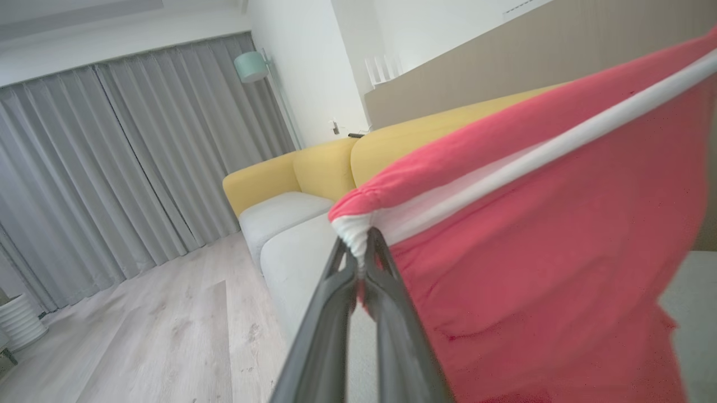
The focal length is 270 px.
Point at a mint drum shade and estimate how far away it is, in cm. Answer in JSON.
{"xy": [250, 66], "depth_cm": 254.9}
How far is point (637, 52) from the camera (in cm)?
59.3
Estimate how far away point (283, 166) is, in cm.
251.8
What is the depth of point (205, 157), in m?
2.968
